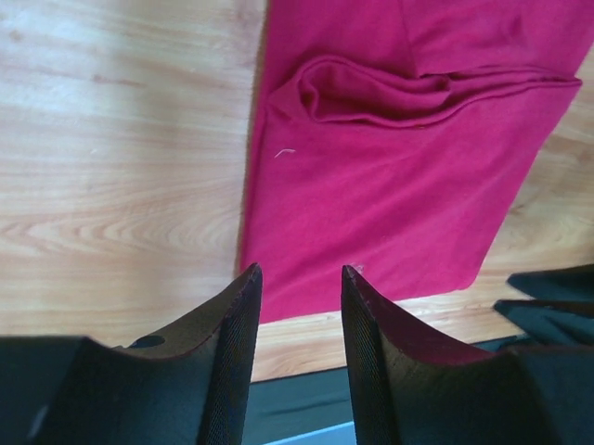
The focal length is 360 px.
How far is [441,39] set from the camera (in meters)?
0.19

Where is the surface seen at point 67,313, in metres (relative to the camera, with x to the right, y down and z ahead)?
(-0.143, 0.054, 0.217)

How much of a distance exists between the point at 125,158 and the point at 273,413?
1.011 ft

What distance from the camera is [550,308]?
0.829ft

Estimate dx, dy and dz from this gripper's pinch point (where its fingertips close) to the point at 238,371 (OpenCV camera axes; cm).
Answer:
(-1.6, 1.9, -5.2)

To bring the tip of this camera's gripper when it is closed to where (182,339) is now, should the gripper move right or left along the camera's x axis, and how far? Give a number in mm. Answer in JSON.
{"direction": "left", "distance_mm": 24}

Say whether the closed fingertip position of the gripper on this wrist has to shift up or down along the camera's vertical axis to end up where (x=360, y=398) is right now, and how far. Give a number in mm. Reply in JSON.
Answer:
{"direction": "down", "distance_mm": 27}

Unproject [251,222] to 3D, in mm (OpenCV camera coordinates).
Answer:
(-31, -1, 218)

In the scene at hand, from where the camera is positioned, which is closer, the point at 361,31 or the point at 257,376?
the point at 361,31

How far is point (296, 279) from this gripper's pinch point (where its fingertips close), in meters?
0.11

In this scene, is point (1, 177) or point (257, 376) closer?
point (1, 177)

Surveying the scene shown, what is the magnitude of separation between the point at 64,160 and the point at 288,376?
27.5cm

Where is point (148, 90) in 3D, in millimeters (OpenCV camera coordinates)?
(-71, -61, 164)

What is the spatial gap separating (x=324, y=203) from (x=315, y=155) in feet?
0.12

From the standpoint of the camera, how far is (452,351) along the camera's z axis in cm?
6.8

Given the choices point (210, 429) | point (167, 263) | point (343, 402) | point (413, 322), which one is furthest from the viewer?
point (343, 402)

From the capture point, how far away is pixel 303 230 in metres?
0.23

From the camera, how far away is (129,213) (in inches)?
7.67

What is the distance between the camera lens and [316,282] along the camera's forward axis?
268 mm

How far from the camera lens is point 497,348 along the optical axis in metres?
0.51

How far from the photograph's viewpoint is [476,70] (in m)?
0.22

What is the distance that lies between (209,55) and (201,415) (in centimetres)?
15.2

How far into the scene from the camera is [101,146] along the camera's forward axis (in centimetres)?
17.0

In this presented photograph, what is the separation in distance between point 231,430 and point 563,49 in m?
0.29

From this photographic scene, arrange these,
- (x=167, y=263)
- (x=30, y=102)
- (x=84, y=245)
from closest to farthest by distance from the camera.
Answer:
(x=30, y=102), (x=84, y=245), (x=167, y=263)

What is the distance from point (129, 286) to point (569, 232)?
0.43 metres
